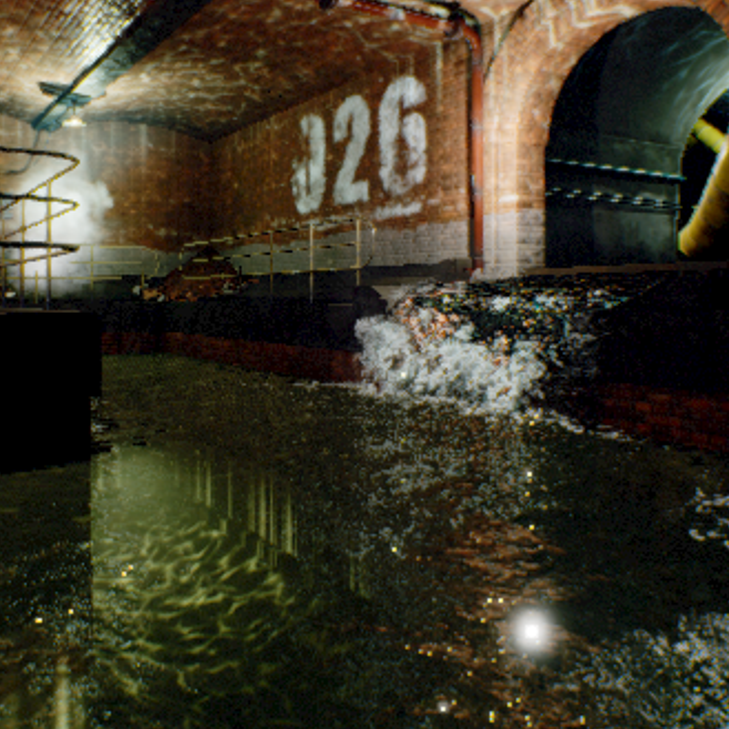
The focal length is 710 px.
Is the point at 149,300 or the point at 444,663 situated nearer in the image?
the point at 444,663

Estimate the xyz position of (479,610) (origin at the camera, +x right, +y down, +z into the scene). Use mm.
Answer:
(1296, 2934, 9386)

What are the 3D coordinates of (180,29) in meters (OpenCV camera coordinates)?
(-3.00, -5.46, 10.71)

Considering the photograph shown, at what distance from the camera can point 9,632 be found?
5413mm

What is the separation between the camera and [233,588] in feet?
40.0

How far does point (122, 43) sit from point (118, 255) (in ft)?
25.8

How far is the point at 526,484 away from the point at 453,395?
4.66 ft

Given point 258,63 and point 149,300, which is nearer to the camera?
point 258,63

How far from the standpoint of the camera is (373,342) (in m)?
10.2

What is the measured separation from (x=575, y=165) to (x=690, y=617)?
26.4 feet

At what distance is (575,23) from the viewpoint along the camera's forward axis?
10051 mm

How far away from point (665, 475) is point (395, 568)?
428 centimetres

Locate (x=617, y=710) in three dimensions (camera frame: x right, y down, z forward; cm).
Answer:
(234, 328, 779)

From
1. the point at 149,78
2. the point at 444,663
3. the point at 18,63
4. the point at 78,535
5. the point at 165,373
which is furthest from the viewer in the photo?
the point at 165,373

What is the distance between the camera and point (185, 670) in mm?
10128

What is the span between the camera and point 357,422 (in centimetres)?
1073

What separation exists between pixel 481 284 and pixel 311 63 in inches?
225

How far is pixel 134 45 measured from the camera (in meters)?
10.7

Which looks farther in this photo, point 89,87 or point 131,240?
point 131,240

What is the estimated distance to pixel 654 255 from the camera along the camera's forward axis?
14.6 metres

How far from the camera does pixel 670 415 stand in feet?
23.2

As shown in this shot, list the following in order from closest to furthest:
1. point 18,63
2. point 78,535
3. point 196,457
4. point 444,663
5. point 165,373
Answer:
point 78,535 → point 444,663 → point 18,63 → point 196,457 → point 165,373

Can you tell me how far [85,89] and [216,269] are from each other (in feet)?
20.4
